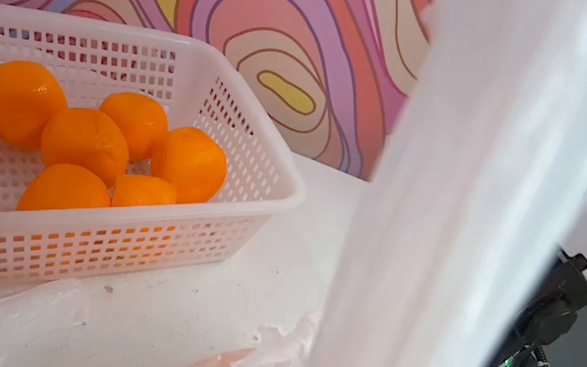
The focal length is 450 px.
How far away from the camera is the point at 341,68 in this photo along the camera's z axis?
654 mm

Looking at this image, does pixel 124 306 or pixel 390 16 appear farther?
pixel 390 16

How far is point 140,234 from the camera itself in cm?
33.5

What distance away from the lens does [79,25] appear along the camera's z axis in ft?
1.52

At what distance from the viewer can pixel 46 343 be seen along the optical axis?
1.024 feet

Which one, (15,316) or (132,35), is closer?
(15,316)

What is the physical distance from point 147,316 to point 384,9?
0.46m

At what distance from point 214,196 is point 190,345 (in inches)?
6.81

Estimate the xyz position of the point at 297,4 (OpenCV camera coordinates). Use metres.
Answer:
(0.003, -0.208, 0.616)

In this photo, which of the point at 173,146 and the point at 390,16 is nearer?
the point at 173,146

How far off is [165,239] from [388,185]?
315mm

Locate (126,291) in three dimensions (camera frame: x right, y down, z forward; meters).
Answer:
(-0.146, 0.088, 0.375)

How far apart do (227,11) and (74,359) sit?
0.46m

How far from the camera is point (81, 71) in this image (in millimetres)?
484

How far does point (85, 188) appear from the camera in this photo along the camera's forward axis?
343 mm

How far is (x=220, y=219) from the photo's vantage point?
35.4 centimetres

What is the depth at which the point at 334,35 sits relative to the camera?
0.63 metres

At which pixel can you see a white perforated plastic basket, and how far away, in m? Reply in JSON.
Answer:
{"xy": [35, 257], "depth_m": 0.307}
